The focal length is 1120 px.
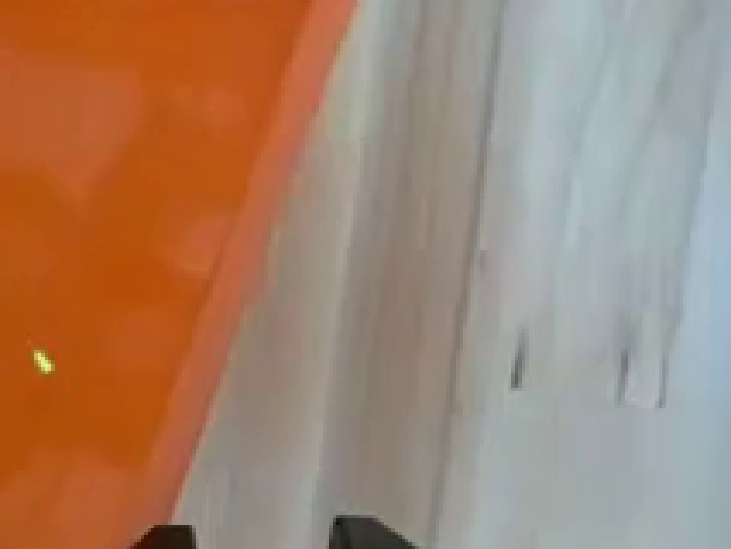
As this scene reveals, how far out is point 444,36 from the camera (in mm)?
319

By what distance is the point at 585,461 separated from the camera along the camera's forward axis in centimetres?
31.0

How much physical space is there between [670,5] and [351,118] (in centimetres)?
8.5

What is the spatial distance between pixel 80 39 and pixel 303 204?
13.9 centimetres

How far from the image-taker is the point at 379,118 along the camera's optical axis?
1.052 feet

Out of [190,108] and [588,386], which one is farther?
[588,386]

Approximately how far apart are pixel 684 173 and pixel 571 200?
1.11 inches

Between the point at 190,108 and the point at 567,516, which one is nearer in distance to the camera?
the point at 190,108

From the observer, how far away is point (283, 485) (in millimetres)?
321

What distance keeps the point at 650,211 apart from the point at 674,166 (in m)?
0.013

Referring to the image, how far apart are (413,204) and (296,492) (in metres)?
0.088

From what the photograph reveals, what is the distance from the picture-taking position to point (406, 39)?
1.051 ft

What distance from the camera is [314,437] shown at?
1.049ft

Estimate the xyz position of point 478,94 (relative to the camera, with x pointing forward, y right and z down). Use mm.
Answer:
(317, 28, -48)

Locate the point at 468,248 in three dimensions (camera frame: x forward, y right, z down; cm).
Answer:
(31.6, 2.6, -0.6)

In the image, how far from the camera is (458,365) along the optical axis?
0.315 m

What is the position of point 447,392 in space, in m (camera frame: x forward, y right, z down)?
(0.315, 0.021, 0.033)

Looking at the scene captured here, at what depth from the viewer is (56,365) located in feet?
0.566

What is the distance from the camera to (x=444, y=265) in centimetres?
31.7

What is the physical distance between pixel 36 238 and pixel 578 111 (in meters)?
0.177
